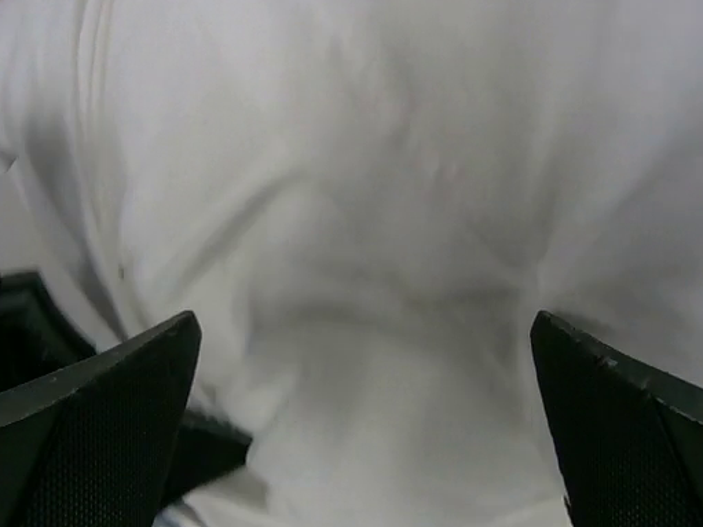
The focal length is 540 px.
Q: How much further away from here is the spot at (224, 432) than the spot at (637, 424) in millimeters? Roughly is fine. Format: JSON
A: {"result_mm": 144}
Q: In this image, which is closer: the spot at (626, 475) or the spot at (35, 363)? Format: JSON
A: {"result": "spot at (626, 475)"}
Q: How far off is the spot at (11, 463) from whoever took this picture in millimeters? Roughly is fine. Format: JSON
A: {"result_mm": 74}
Q: how far the spot at (69, 442) from the spot at (11, 463)
(in millimeters) Roughly is fine. Format: JSON
A: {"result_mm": 14}
